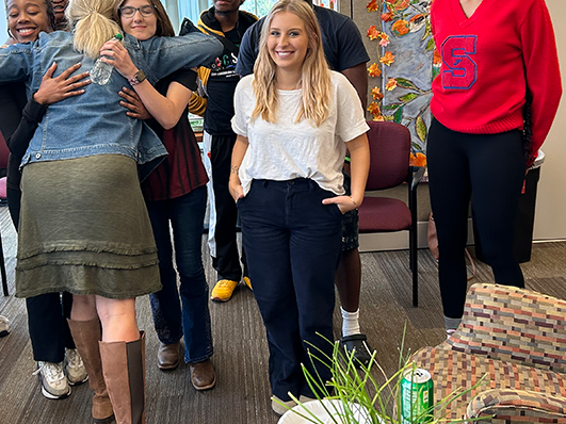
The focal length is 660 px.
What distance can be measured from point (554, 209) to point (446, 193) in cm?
177

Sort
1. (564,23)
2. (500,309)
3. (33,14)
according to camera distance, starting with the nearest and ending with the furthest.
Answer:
(500,309), (33,14), (564,23)

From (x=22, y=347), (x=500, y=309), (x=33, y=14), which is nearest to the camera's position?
(x=500, y=309)

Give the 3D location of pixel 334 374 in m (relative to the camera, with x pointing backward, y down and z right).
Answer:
(-1.18, 0.28, 0.09)

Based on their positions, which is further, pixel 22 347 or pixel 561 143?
pixel 561 143

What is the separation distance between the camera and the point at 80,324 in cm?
214

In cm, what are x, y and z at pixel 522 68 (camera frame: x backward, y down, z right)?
(-236, -52, 86)

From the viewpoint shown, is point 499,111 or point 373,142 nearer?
point 499,111

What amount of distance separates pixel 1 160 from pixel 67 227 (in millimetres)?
1958

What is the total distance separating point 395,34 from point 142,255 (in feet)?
7.27

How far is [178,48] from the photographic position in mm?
2053

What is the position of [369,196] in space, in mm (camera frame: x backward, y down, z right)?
(-3460, -84, 448)

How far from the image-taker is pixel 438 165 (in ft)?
8.27

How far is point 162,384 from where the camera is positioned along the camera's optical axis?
2649 millimetres

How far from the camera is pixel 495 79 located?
235 centimetres

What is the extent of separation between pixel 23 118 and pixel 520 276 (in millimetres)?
1867

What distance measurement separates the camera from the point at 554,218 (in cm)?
402

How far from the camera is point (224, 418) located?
2416 millimetres

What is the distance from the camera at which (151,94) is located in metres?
1.96

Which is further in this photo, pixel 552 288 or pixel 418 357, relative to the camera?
pixel 552 288

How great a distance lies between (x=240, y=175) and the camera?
217cm

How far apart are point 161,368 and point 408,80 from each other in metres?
2.03

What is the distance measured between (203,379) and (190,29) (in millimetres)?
1329
